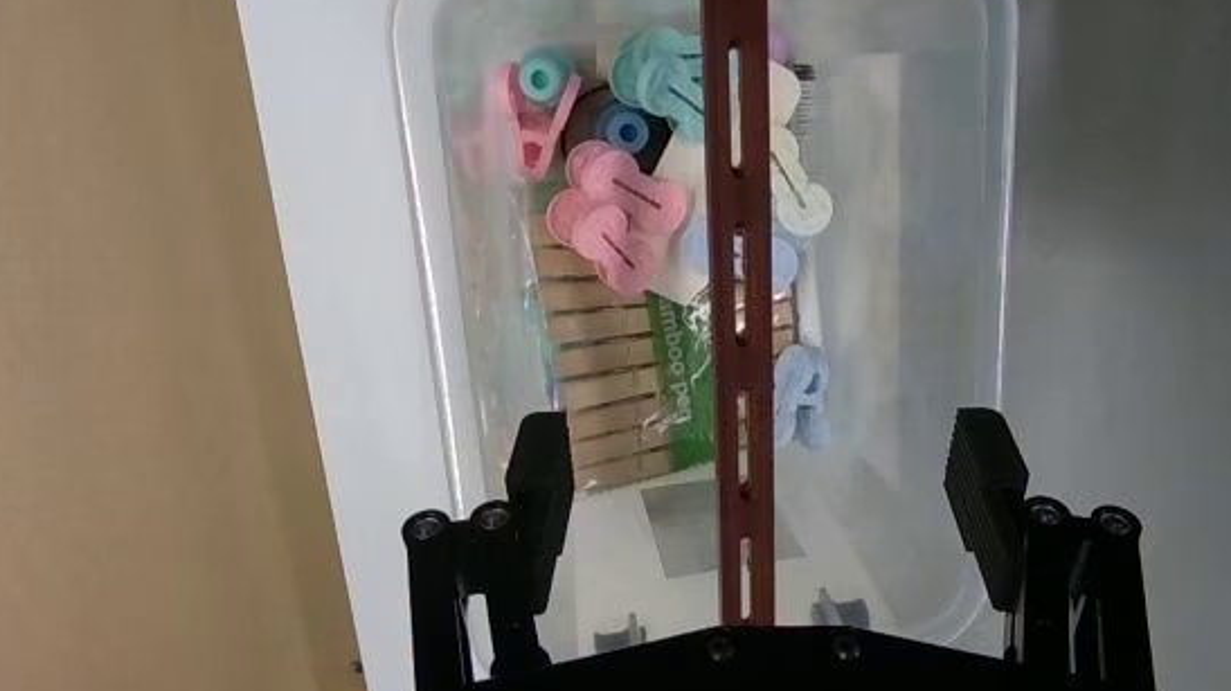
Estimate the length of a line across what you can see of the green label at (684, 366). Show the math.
True span ≈ 8.1 cm
Edge pixels: (675, 305), (700, 463)
Apparent span = sqrt((700 - 675)^2 + (463 - 305)^2) = 160 px
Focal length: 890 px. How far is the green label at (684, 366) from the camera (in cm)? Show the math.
Depth = focal length * true span / apparent span = 890 * 8.1 / 160 = 45.1 cm
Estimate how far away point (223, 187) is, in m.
0.43
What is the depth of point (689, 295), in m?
0.42
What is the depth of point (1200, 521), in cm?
124.6
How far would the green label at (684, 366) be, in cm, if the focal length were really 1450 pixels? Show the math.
Depth = focal length * true span / apparent span = 1450 * 8.1 / 160 = 73.4 cm
